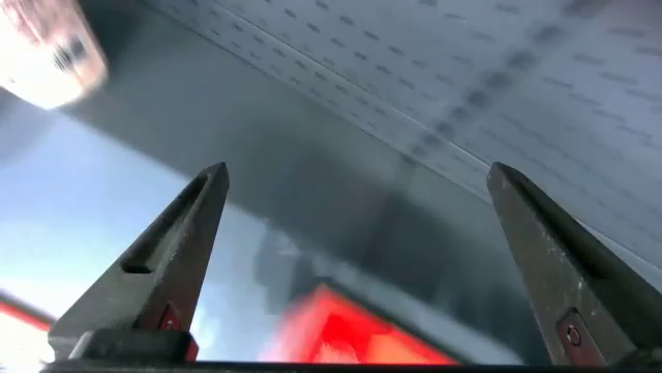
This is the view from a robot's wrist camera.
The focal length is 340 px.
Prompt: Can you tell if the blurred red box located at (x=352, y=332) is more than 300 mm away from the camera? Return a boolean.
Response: false

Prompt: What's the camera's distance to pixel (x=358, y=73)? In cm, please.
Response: About 31 cm.

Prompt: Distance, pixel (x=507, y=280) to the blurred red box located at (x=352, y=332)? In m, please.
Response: ~0.26 m

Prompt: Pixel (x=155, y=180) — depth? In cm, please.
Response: 29 cm.

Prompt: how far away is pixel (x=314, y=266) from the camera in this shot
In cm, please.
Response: About 31 cm from the camera.

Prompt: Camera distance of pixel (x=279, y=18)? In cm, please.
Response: Roughly 30 cm.

